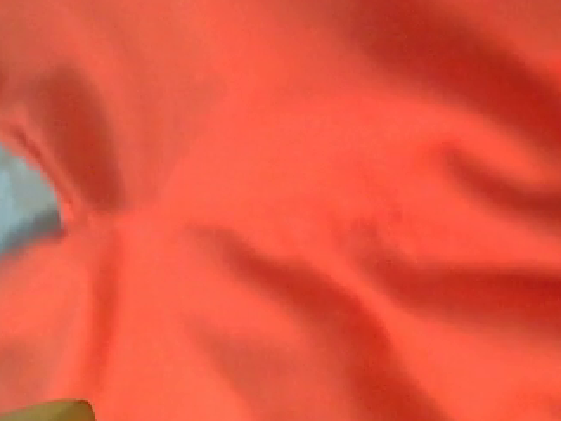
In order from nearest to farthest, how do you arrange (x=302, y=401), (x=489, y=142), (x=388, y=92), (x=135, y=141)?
(x=489, y=142) < (x=388, y=92) < (x=302, y=401) < (x=135, y=141)

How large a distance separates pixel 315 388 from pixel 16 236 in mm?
270

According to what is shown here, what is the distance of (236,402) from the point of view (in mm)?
264

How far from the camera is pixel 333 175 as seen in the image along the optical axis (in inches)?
9.14

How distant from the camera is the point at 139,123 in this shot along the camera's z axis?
0.323 meters

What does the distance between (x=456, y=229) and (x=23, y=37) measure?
12.28 inches

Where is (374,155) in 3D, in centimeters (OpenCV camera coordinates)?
(3.1, -1.8, 21.9)

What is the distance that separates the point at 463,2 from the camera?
0.638 feet

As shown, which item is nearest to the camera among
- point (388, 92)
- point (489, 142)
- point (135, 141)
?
point (489, 142)

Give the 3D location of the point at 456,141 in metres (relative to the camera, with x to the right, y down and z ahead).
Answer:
(0.053, -0.021, 0.200)

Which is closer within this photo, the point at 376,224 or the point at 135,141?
the point at 376,224

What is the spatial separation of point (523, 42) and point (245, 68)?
108 mm

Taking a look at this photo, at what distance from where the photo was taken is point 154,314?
298 millimetres

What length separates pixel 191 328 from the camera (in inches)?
11.08

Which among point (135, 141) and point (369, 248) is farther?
point (135, 141)

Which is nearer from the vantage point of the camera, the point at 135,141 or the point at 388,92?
the point at 388,92

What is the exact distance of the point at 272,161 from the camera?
252 millimetres

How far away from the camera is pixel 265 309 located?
25.3 cm

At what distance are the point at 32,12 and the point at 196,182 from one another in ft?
0.634

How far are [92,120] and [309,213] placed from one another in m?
0.159

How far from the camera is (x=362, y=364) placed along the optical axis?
0.734 ft

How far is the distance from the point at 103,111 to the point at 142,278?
9.3cm

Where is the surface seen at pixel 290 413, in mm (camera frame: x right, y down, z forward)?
(4, 71, 244)
